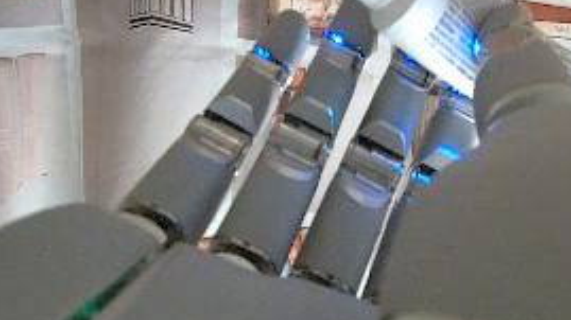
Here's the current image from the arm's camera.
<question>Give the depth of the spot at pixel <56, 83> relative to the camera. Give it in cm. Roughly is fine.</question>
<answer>Around 56 centimeters.</answer>
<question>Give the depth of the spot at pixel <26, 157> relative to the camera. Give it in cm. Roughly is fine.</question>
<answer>Around 56 centimeters.</answer>
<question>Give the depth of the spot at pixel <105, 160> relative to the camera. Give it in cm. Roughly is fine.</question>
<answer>Around 57 centimeters.</answer>
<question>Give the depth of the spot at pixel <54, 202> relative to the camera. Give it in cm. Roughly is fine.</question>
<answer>Around 58 centimeters.</answer>
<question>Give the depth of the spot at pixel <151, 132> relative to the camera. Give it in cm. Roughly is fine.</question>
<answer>Around 56 centimeters.</answer>
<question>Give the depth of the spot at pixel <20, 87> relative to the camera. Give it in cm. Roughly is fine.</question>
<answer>Around 53 centimeters.</answer>
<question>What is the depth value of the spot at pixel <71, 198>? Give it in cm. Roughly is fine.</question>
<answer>Around 58 centimeters.</answer>
